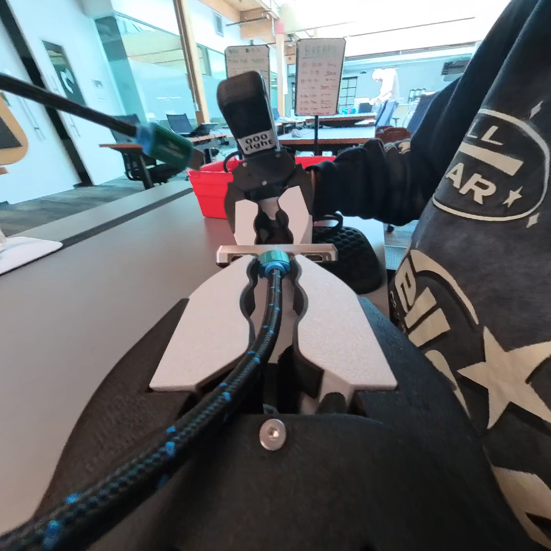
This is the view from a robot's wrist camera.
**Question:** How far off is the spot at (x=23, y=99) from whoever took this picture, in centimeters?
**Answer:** 336.0 cm

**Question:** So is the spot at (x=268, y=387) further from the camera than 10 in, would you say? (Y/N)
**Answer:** N

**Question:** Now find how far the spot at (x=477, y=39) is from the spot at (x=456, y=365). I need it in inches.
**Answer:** 275.8 in

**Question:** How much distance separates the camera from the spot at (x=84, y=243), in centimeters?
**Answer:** 45.2 cm

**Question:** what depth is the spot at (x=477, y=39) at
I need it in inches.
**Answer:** 167.3 in

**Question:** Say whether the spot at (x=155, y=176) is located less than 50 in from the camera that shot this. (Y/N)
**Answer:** N

